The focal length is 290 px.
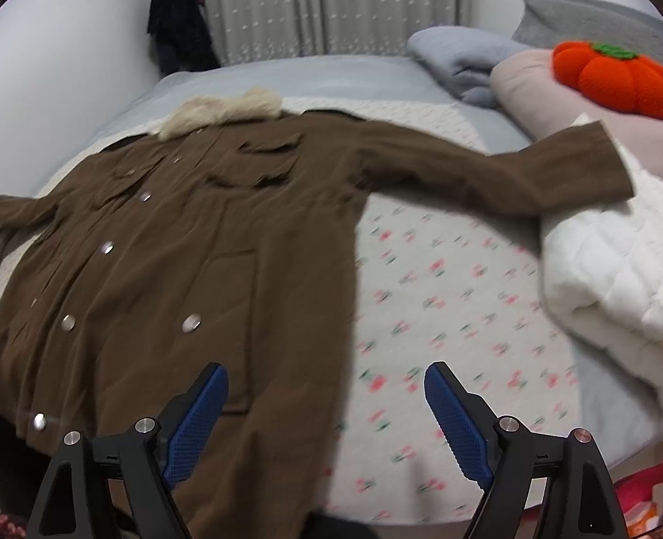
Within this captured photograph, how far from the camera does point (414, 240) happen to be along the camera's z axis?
288 millimetres

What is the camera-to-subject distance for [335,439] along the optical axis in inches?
6.68

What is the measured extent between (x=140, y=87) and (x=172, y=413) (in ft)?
8.376

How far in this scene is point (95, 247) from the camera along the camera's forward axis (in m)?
0.274

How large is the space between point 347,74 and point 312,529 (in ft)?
3.377

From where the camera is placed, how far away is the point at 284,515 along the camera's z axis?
113mm

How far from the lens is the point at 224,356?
0.603 ft

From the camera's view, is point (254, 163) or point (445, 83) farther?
point (445, 83)

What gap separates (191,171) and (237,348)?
30.3cm

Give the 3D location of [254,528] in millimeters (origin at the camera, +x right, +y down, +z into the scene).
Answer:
(-43, 144, 108)

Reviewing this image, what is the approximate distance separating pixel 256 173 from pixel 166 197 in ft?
0.403

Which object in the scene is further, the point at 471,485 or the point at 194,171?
the point at 194,171

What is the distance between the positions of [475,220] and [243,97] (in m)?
0.483

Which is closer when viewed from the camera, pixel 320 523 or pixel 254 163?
pixel 320 523

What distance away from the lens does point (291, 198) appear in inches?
12.01

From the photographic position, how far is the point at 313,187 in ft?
1.022

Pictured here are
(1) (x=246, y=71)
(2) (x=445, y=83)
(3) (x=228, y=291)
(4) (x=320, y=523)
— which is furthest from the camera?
(1) (x=246, y=71)

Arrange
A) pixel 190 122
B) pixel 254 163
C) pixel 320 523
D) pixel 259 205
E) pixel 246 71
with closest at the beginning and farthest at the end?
pixel 320 523 → pixel 259 205 → pixel 254 163 → pixel 190 122 → pixel 246 71

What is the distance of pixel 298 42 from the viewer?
178.8cm

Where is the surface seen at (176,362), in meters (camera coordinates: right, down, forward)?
(-0.114, 0.067, 0.182)

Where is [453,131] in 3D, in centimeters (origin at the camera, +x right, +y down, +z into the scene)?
(23.5, -27.0, 47.6)

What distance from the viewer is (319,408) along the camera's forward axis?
0.152 meters

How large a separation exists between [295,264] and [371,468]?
165mm
